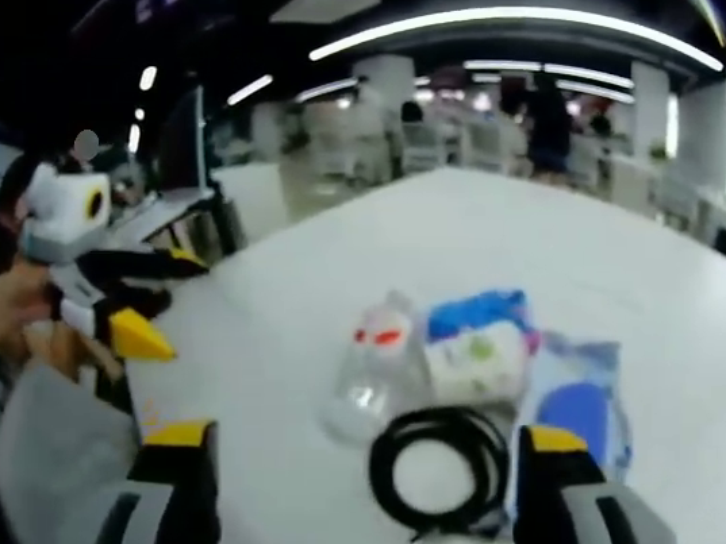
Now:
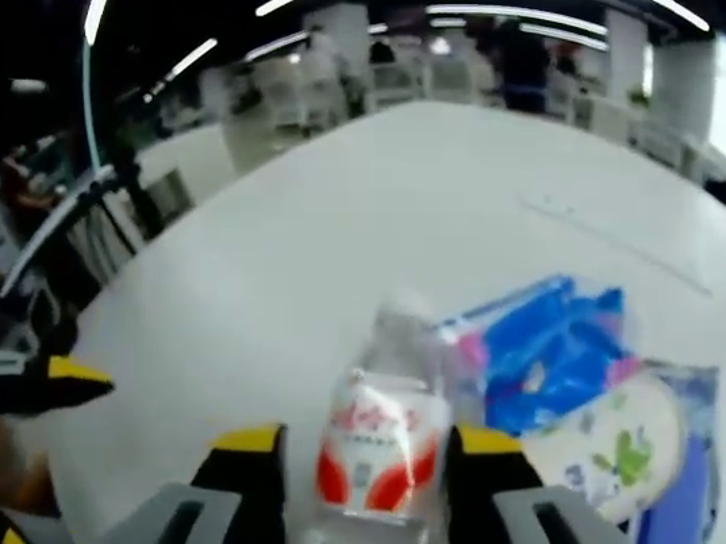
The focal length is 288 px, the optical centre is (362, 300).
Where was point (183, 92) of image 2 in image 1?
[235, 122]
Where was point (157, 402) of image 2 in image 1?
[251, 339]
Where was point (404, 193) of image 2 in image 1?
[416, 243]
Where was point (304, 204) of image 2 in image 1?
[352, 244]
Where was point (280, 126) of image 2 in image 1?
[327, 174]
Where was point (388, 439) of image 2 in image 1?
[383, 326]
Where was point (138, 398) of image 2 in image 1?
[234, 338]
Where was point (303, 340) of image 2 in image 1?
[347, 313]
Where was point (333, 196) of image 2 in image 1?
[371, 241]
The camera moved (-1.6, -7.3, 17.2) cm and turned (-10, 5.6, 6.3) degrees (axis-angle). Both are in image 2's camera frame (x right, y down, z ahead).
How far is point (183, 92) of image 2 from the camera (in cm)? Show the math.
Match in image 1: (235, 122)
Lens distortion: too large to triangulate
Estimated depth ~ 275.0 cm
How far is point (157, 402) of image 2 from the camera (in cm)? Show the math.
Match in image 1: (251, 339)
Lens distortion: too large to triangulate
Estimated depth ~ 17.3 cm
